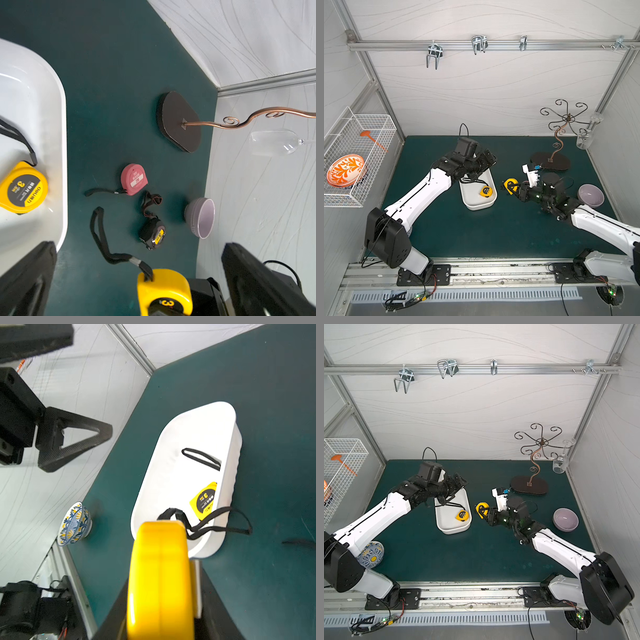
What is the depth value of the pink tape measure seen at <134, 178>?
=> approx. 37.1 centimetres
State whether the pink tape measure seen at <134, 178> appears left or right of the gripper.
=> left
